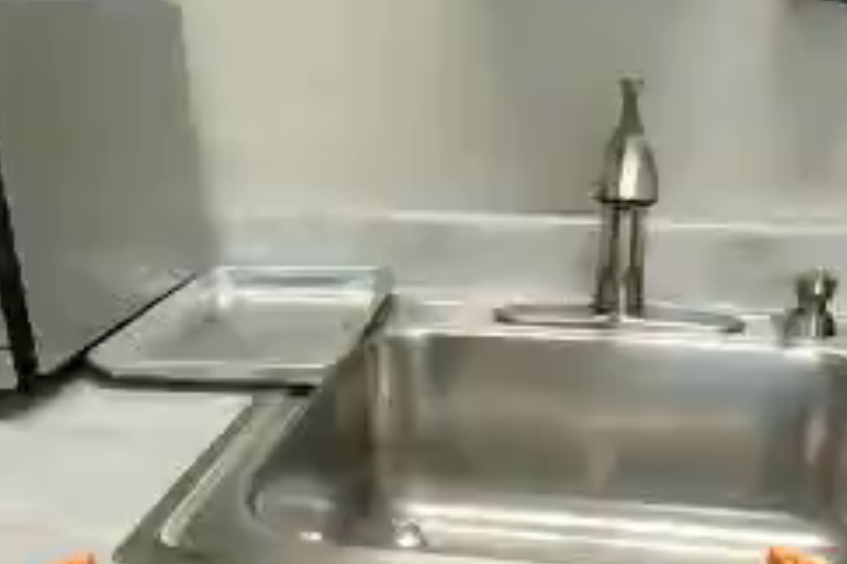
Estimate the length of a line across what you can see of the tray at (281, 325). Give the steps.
True size ≈ 23.6 cm
Endpoints: (131, 325), (372, 325)
Apparent size = 372 − 131 = 241 px
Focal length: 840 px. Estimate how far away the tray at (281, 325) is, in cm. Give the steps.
Depth = focal length × true size / apparent size = 840 × 23.6 / 241 = 82.3 cm
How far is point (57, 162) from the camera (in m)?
0.680
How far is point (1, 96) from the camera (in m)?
0.603
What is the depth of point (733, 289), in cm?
92.7
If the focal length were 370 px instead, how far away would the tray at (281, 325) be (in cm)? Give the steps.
Depth = focal length × true size / apparent size = 370 × 23.6 / 241 = 36.2 cm
